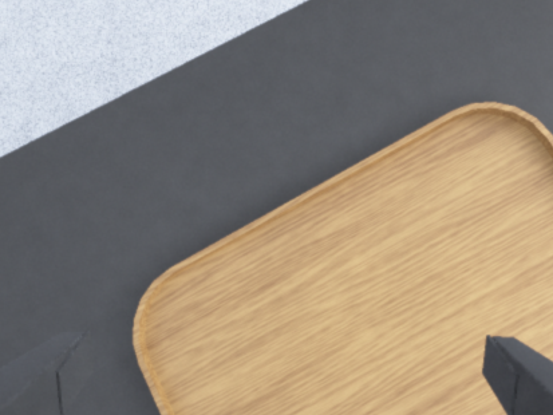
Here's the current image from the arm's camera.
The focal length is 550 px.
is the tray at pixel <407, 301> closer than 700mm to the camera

Yep

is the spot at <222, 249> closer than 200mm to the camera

Nope

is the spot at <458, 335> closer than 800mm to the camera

Yep

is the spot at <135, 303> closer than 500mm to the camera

Yep

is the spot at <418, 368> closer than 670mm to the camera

Yep

